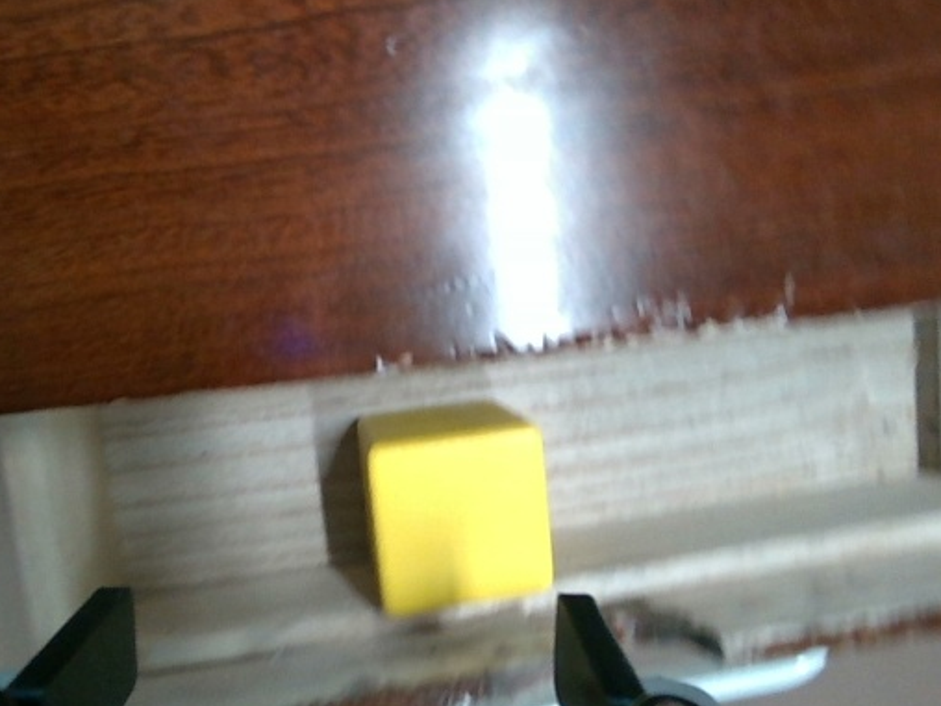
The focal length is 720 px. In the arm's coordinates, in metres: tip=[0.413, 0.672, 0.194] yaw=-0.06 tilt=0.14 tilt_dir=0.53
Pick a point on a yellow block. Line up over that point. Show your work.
Yellow block: pixel (454, 471)
Going straight down, the gripper lands at: (336, 516)
Gap right in the image ≈ 0.031 m
Gap up in the image ≈ 0.024 m
Image right, in the arm's axes = (cos(yaw), sin(yaw)) = (cos(-0.06), sin(-0.06)) = (0.998, -0.060)
Image up, in the arm's axes = (-sin(yaw), cos(yaw)) = (0.060, 0.998)
Move = gap right × image right + gap up × image up = 0.031 × (0.998, -0.060) + 0.024 × (0.060, 0.998) = (0.032, 0.022) m
Goal = tip + move = (0.413, 0.672) + (0.032, 0.022) = (0.445, 0.694) m
Distance to move = √(0.032² + 0.022²) = 0.039 m
Lined up before moving (within 0.02 m)? 0.039 ≥ 0.02, so no
